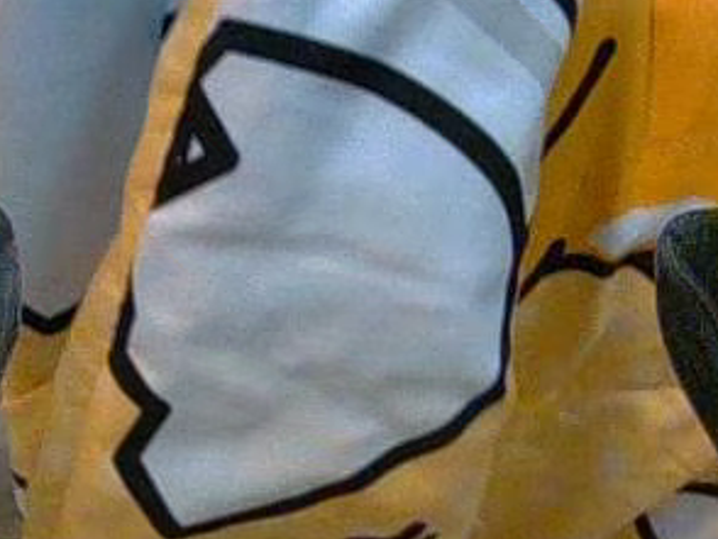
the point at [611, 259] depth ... 273mm
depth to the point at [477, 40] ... 166mm
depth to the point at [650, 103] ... 251mm
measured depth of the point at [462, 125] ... 166mm
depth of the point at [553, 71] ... 180mm
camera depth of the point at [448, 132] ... 165mm
